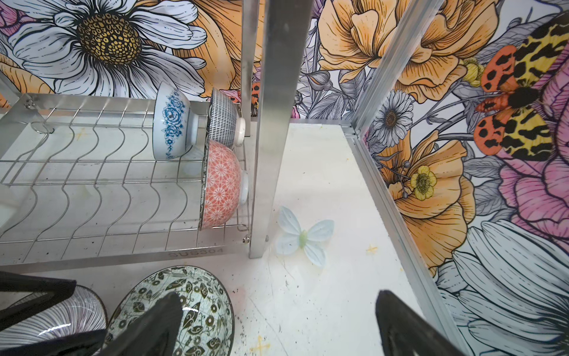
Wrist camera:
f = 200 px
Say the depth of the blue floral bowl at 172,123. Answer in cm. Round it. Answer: Maybe 29 centimeters.
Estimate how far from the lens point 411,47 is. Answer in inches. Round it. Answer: The depth is 16 inches.
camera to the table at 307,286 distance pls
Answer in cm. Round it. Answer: 30 centimeters or so.
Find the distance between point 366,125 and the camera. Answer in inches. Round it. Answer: The depth is 22 inches.
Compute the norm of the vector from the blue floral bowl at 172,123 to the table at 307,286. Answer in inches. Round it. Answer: ~12 inches
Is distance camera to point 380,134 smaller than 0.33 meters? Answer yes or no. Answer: no
